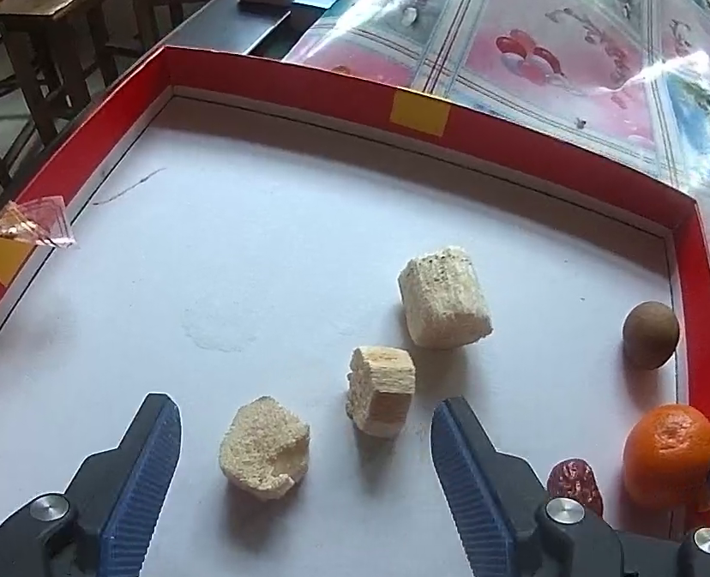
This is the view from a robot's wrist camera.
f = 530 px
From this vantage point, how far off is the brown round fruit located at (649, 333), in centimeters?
17 cm.
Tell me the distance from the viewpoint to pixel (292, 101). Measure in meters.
0.23 m.
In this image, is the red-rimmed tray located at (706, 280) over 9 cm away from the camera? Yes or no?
Yes.
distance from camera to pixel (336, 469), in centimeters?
15 cm.
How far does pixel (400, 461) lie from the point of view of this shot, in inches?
6 in.
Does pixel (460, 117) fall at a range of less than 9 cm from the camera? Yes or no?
No.
